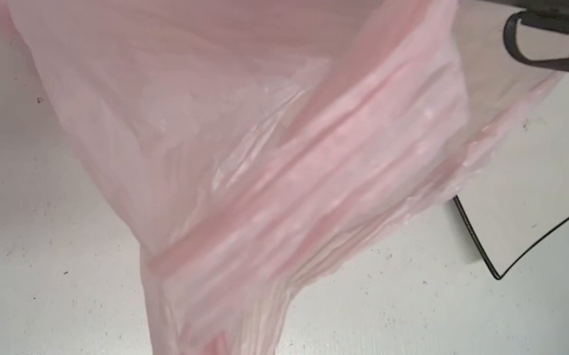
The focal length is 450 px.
- What is the depth value of pixel (369, 292)?
- about 37.0 centimeters
- Can you estimate how far pixel (338, 344) is from pixel (413, 281)?
- about 8.4 centimeters
- Pixel (338, 344) or pixel (505, 237), farther from camera?
- pixel (505, 237)
- what is distance between pixel (400, 340) and pixel (70, 305)
- about 25.1 centimeters
